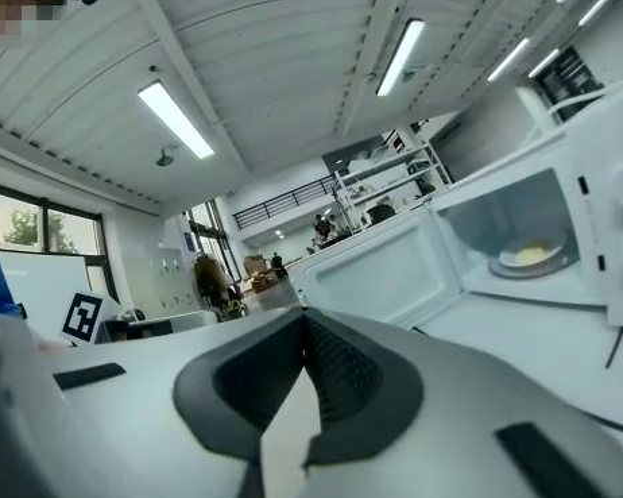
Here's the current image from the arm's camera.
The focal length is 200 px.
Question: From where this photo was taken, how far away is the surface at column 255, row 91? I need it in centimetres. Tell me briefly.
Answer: Looking through the camera, the surface at column 255, row 91 is about 185.3 centimetres away.

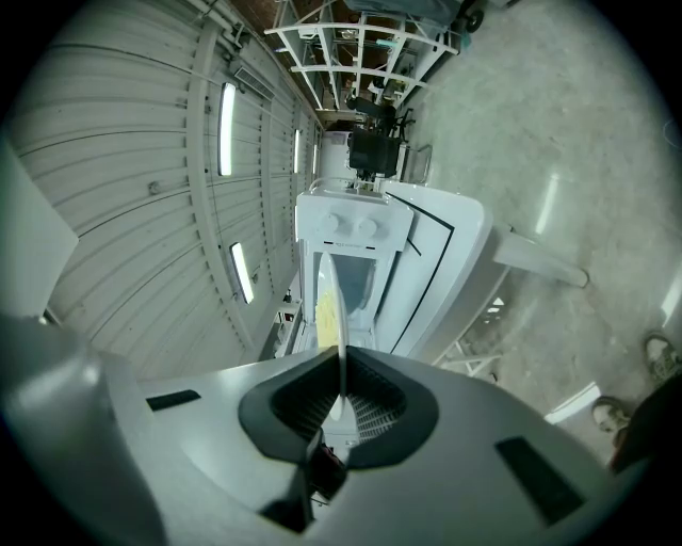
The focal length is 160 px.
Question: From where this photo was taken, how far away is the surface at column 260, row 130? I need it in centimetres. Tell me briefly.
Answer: Looking through the camera, the surface at column 260, row 130 is about 254.4 centimetres away.

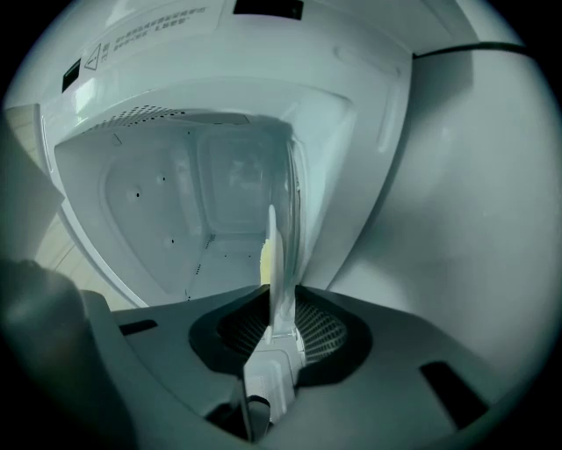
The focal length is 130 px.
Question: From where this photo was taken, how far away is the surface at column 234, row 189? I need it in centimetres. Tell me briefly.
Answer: Looking through the camera, the surface at column 234, row 189 is about 31.0 centimetres away.

